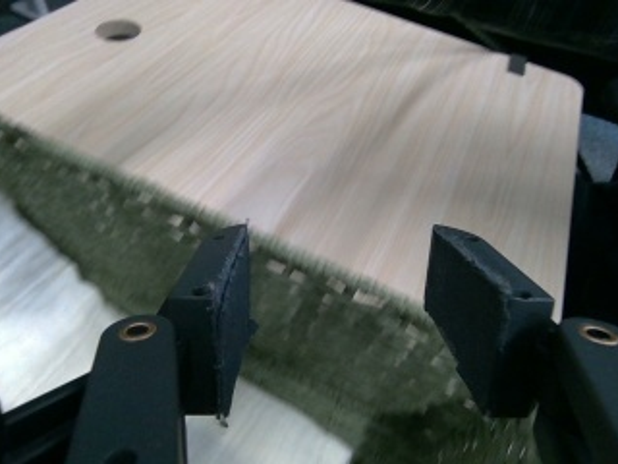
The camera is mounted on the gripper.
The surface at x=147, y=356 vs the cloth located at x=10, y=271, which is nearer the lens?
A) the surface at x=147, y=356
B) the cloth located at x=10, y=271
A)
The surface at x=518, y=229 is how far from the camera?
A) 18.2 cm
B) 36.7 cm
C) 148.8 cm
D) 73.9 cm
B)
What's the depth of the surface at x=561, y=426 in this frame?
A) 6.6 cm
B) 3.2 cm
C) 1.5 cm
A)
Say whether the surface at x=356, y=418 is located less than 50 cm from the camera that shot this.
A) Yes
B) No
A)
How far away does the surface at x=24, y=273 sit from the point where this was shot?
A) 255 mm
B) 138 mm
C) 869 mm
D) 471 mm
A)
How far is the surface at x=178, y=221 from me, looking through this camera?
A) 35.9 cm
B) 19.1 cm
B)
